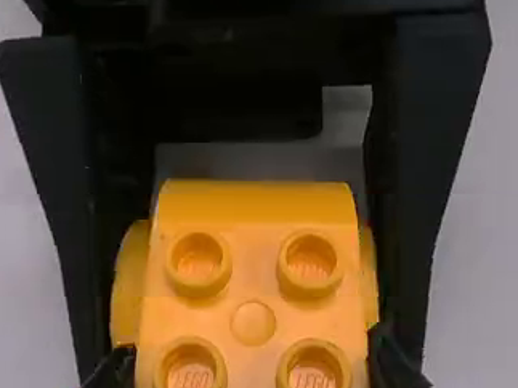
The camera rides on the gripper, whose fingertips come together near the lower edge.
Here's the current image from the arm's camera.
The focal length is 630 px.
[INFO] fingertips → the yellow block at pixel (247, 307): 1.2 centimetres
